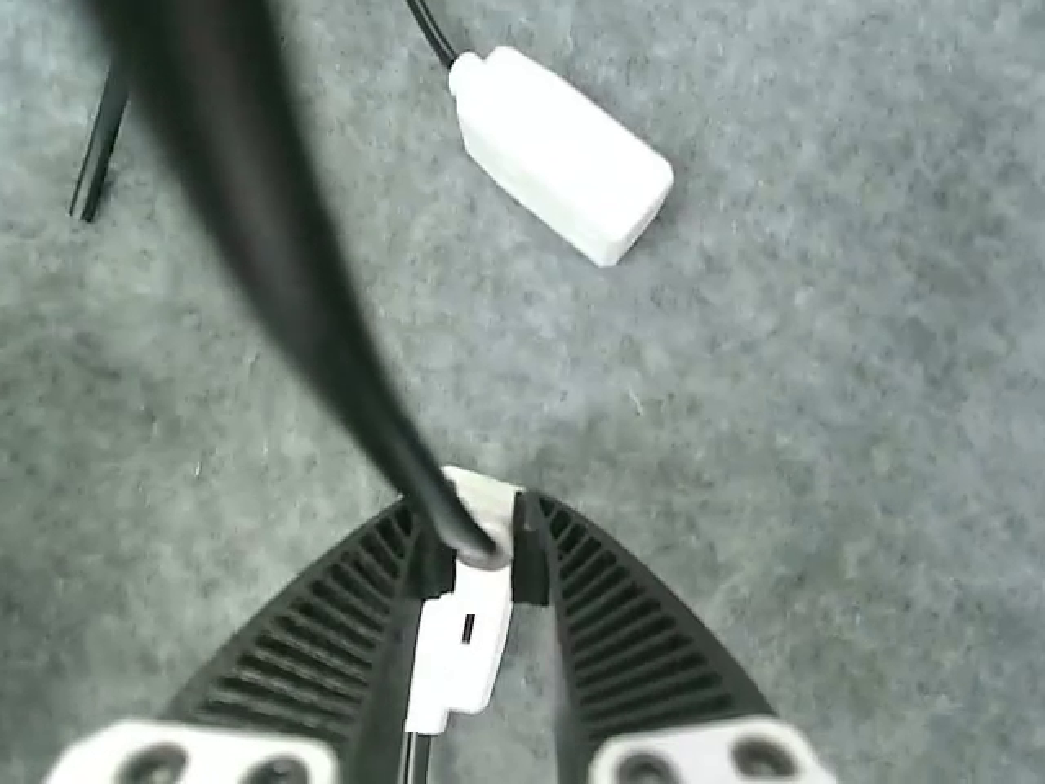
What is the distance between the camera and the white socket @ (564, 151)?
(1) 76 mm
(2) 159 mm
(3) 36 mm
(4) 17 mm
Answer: 2
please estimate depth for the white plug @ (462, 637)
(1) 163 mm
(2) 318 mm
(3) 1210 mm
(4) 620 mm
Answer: 1
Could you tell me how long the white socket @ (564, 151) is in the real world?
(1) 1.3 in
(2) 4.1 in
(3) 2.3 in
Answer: 3
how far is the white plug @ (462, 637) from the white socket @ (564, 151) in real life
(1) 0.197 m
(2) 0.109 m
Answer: 2
